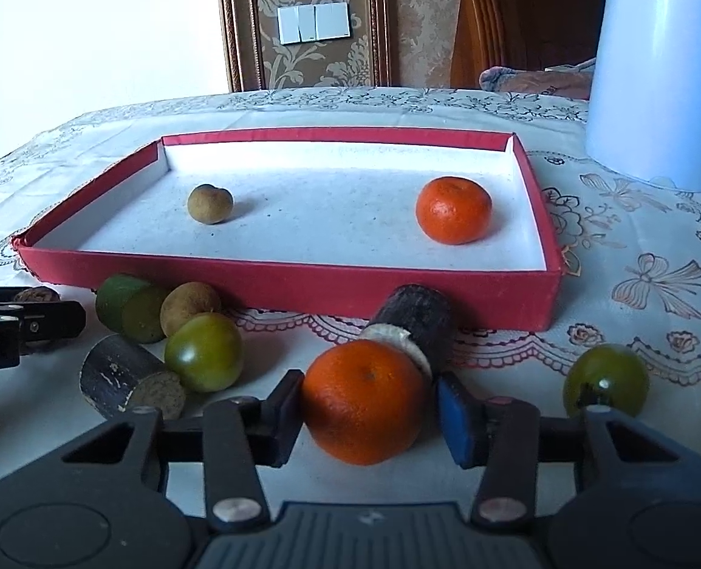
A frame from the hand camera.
the pale blue electric kettle at [669, 62] vs the red tray at [287, 286], which is further away
The pale blue electric kettle sits farther back.
Of the two, the orange at [364, 402] and point [682, 308], which is closest to the camera?
It's the orange at [364, 402].
Which is the far one, point [265, 120] or point [583, 35]?
Point [583, 35], I'd say.
Between the orange at [364, 402] and the red tray at [287, 286], what's the distance? In inches, please.
About 4 inches.
